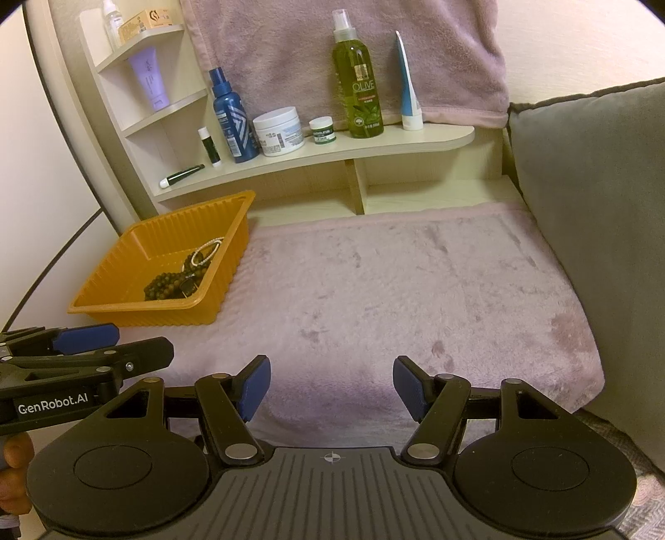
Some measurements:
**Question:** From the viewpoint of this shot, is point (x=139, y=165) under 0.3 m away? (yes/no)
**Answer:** no

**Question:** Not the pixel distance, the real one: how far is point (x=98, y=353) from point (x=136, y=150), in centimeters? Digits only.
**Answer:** 42.7

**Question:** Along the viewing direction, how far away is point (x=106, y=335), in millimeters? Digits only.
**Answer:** 193

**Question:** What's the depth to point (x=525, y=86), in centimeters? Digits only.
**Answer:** 33.1

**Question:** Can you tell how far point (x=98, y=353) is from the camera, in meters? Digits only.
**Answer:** 0.125

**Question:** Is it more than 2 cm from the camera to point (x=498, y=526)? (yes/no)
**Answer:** yes

